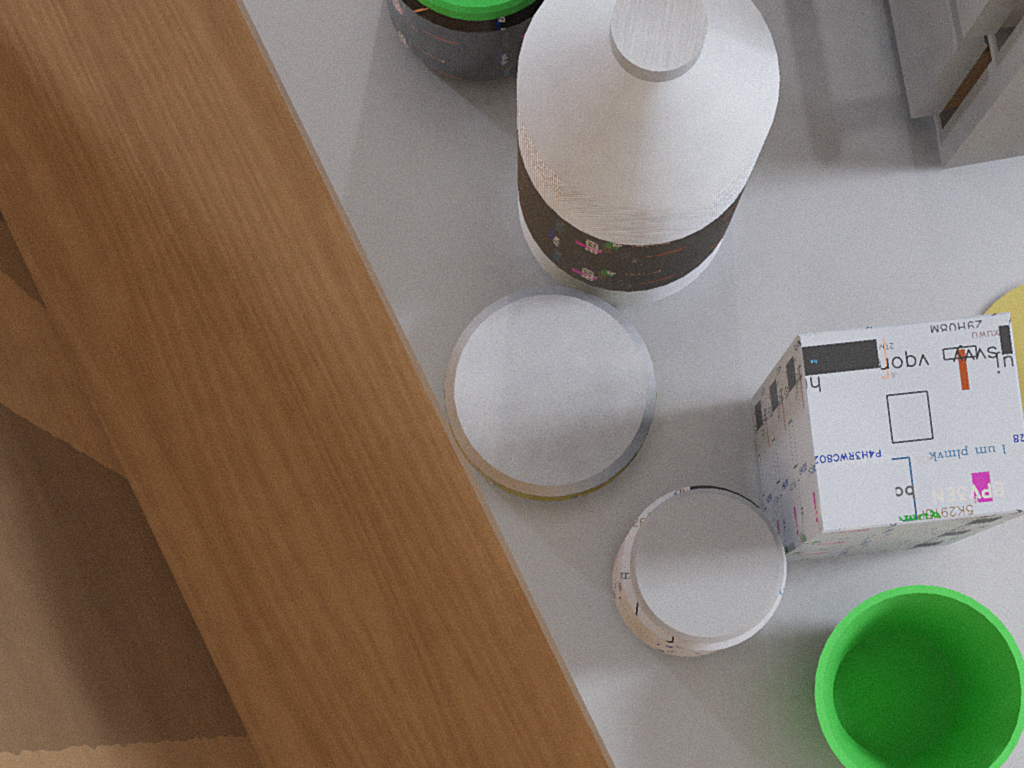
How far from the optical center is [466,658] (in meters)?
1.967

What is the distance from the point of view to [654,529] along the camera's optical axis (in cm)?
106.0

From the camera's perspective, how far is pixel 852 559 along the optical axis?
3.910 ft

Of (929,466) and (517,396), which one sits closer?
(929,466)

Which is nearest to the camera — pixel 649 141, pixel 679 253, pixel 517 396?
pixel 649 141

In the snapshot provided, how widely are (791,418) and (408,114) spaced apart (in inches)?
9.91

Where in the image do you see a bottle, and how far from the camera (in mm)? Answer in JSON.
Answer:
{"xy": [638, 137], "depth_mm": 943}

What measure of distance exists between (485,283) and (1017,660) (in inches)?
10.60

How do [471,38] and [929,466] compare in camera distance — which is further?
[471,38]

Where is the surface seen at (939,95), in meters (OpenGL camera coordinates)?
(0.170, 0.114, -1.156)

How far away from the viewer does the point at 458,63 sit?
1181mm

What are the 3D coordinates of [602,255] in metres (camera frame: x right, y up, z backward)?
(0.034, 0.048, -1.084)

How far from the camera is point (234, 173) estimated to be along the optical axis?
2005 millimetres

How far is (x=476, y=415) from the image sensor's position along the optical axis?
1.164 meters

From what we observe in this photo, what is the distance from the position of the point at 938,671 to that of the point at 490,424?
208mm

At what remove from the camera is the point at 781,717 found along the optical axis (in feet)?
3.887

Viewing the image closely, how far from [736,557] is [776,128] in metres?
0.230

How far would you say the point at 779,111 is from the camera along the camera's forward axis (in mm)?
1213

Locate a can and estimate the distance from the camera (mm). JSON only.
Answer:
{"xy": [550, 393], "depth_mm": 1165}
